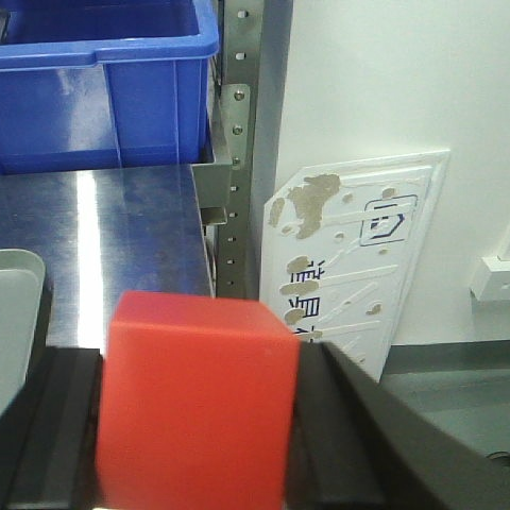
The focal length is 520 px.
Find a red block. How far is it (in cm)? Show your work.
Location: (200, 377)
Edge pixels: (101, 397), (291, 414)
Apparent size = √((291 − 101)² + (414 − 397)²) = 191 px
Physical size ≈ 3.2 cm
Distance = focal length × physical size / apparent size = 520 × 3.2 / 191 = 8.7 cm
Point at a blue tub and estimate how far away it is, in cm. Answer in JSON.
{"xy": [94, 84], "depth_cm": 50.9}
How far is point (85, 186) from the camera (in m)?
0.55
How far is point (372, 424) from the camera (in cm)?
8.1
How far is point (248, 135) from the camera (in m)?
0.73
